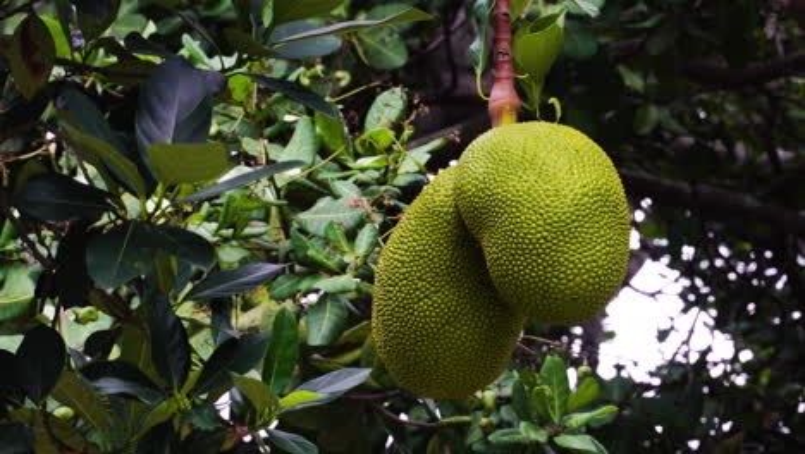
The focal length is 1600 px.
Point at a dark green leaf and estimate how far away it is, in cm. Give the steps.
Position in the image: (360, 24)
Edge pixels: (272, 40), (432, 16)
Apparent span = √((432 - 272)² + (40 - 16)²) = 162 px
Actual span ≈ 18.3 cm
Depth = focal length · actual span / apparent span = 1600 · 18.3 / 162 = 180.7 cm
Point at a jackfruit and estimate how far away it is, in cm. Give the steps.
Position in the image: (439, 301)
Edge pixels: (424, 190), (453, 398)
Apparent span = √((453 - 424)² + (398 - 190)²) = 210 px
Actual span ≈ 28.0 cm
Depth = focal length · actual span / apparent span = 1600 · 28.0 / 210 = 213.3 cm
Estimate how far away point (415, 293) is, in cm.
212.3
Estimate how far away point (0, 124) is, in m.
1.780
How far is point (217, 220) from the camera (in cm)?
257.8
